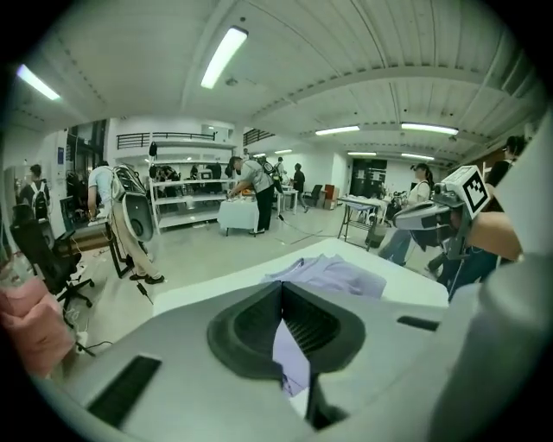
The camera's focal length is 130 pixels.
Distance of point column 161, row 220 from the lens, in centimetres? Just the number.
232.8
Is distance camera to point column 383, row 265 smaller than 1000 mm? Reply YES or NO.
YES
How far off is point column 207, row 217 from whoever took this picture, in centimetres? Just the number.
277.3
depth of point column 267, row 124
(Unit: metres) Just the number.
3.581
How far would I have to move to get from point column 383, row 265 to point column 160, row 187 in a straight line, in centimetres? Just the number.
437.6
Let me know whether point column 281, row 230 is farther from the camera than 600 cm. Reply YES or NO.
NO
